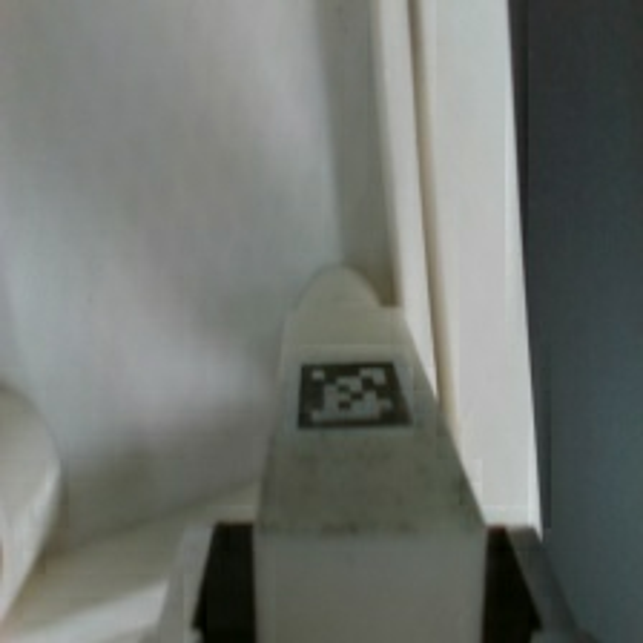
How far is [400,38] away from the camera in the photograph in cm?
11.1

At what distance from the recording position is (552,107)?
140 mm

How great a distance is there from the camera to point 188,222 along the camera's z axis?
0.470ft

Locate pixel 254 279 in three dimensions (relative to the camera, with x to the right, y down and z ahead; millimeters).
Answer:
(-23, -7, 146)

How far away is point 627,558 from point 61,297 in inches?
7.82

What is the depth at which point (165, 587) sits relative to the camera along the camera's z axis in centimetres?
13.4

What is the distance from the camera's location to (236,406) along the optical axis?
0.151m

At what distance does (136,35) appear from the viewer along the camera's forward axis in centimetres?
13.6

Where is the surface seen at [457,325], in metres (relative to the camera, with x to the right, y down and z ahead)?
(0.035, 0.001, 0.121)

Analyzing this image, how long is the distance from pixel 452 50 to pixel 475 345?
43mm

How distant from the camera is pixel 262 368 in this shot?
0.492ft

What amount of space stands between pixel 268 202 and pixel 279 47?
2.6 centimetres

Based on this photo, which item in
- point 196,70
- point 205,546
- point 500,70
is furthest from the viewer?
point 196,70

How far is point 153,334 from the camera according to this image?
0.485ft

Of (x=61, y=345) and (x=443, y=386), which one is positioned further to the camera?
(x=61, y=345)

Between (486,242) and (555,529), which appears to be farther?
(555,529)

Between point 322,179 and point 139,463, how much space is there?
8.2 centimetres

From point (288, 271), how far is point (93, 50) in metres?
0.069

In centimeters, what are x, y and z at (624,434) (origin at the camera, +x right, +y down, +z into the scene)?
(10.1, 2.3, 15.4)

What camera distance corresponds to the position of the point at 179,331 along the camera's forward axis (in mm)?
148

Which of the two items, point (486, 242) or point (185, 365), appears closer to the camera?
point (486, 242)

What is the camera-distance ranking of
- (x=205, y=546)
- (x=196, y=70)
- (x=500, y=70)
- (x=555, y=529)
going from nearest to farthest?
(x=205, y=546) → (x=500, y=70) → (x=196, y=70) → (x=555, y=529)
